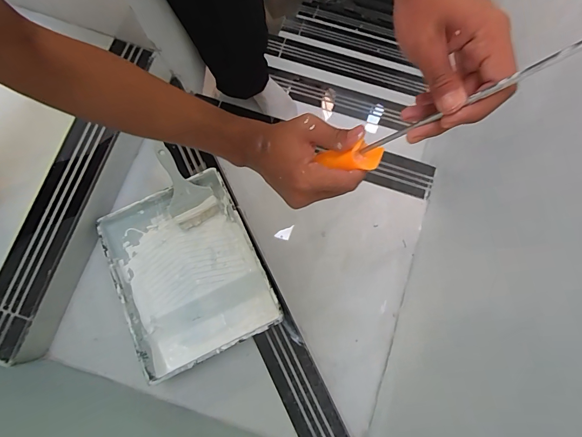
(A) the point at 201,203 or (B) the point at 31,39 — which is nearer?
(B) the point at 31,39

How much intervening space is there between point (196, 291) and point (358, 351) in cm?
40.4

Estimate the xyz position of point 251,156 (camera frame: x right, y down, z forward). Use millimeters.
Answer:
(-42, -65, 369)

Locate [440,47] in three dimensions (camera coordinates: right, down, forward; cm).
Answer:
(10.6, -12.2, 25.1)

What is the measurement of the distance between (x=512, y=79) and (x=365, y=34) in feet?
6.32

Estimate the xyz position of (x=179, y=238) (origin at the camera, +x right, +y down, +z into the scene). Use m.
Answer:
(-0.243, 0.044, 0.761)

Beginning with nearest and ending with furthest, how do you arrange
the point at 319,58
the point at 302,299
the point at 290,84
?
the point at 302,299 → the point at 290,84 → the point at 319,58

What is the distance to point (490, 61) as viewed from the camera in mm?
236

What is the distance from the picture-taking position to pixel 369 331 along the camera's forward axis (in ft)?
2.79

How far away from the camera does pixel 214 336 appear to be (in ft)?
2.42

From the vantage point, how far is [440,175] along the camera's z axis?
897mm

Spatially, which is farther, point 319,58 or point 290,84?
point 319,58

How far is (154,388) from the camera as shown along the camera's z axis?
0.72 m

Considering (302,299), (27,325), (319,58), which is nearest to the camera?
(27,325)

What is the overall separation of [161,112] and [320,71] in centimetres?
123.4

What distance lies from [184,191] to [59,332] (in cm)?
40.3

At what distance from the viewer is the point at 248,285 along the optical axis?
2.461 ft

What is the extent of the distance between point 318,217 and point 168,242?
368 millimetres

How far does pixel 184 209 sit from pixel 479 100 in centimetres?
62.0

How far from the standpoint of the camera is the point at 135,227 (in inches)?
30.04

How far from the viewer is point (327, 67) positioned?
147.9cm

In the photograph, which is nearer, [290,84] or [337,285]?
[337,285]

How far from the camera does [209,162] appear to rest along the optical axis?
822mm
